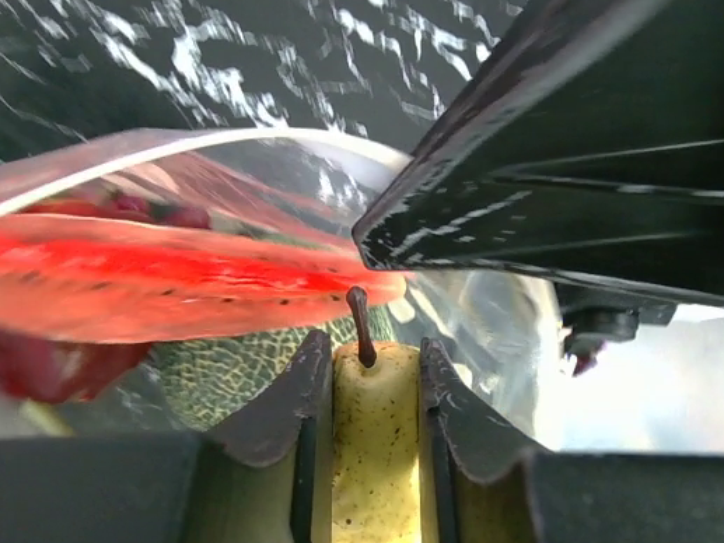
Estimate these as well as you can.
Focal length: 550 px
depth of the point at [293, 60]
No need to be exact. 0.39 metres
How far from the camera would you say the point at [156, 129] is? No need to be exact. 0.34 metres
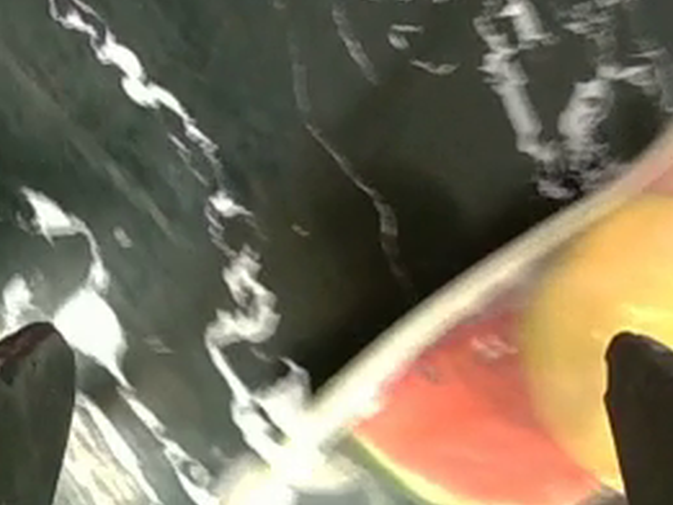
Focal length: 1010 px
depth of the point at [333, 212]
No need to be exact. 0.28 metres
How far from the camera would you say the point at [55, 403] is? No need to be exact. 0.14 metres
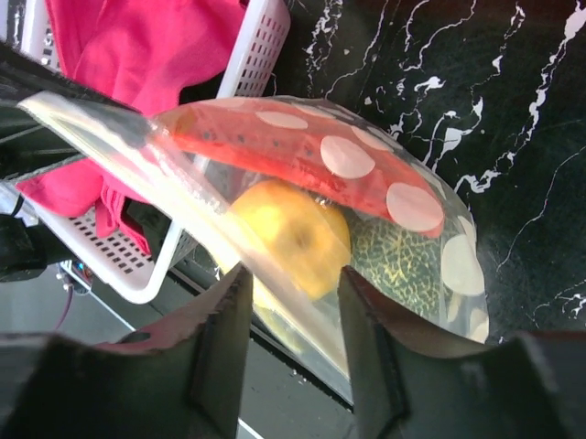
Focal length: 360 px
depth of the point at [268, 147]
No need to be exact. 0.17 metres
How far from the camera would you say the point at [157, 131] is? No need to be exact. 0.16 metres
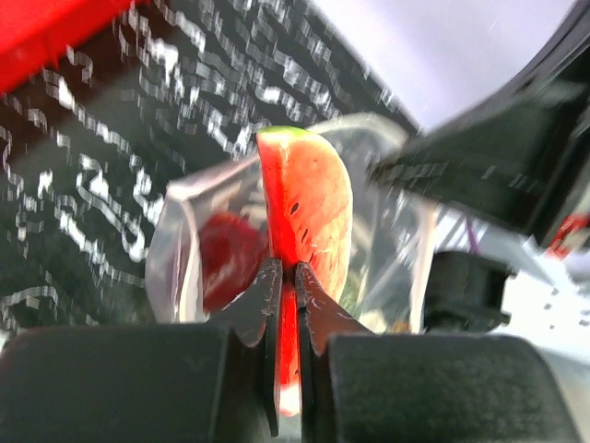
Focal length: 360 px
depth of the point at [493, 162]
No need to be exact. 0.16 metres
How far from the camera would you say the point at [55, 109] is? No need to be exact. 0.37 metres
